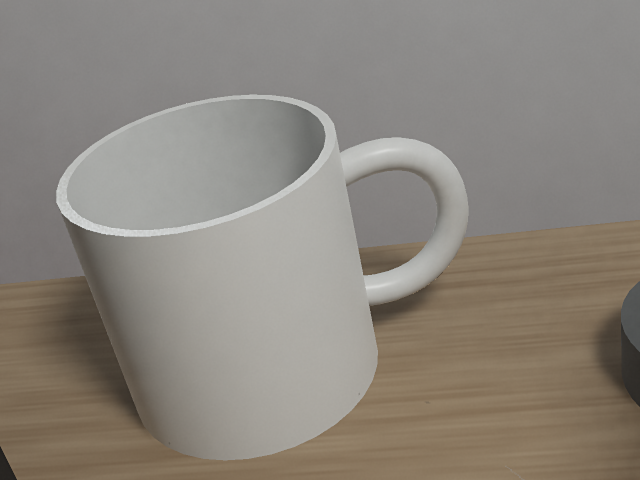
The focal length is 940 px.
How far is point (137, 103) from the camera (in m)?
0.667
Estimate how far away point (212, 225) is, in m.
0.237
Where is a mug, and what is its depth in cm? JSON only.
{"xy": [251, 282], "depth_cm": 24.8}
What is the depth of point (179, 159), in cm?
31.1
